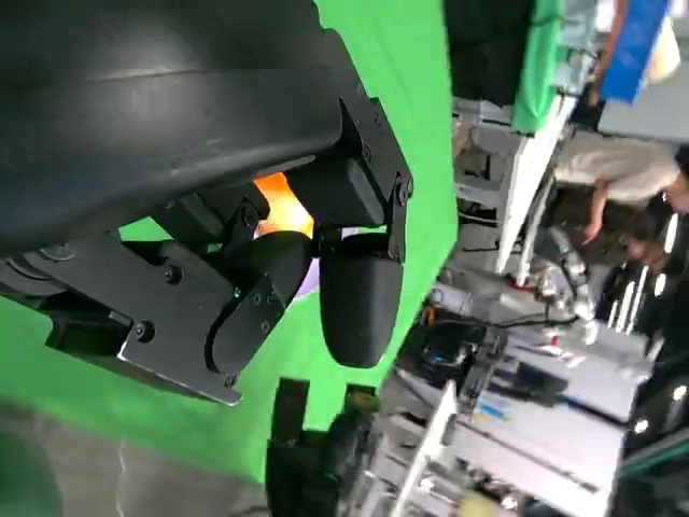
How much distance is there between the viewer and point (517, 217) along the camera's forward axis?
1422mm

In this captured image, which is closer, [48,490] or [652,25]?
[48,490]

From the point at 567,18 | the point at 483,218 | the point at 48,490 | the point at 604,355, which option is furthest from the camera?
the point at 483,218

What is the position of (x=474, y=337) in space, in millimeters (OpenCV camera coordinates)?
(874, 549, 2995)

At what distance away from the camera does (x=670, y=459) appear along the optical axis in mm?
3894

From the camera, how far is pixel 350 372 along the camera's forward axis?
0.64m

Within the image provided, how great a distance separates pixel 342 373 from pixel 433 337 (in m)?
2.40

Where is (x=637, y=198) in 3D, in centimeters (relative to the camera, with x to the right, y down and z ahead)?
(175.2, -37.6, 255.9)

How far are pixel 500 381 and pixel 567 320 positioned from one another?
0.87m

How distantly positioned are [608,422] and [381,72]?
10.385 ft

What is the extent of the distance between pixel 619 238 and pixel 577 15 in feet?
7.68

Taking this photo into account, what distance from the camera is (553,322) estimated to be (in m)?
2.47

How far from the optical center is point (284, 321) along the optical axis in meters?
0.43

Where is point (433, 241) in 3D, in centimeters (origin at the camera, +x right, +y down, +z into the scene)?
(16.1, -3.6, 82.8)

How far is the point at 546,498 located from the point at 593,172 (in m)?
2.12

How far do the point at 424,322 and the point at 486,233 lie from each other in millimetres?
1693

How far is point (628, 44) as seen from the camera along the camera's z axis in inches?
34.46

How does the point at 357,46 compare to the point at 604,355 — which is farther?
the point at 604,355

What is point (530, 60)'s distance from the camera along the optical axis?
2.846 feet

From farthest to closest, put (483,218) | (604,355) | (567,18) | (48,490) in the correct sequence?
(483,218), (604,355), (567,18), (48,490)

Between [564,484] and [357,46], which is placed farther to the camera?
[564,484]

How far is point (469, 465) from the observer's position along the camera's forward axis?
9.708 feet

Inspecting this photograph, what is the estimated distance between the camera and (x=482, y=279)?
9.337 ft
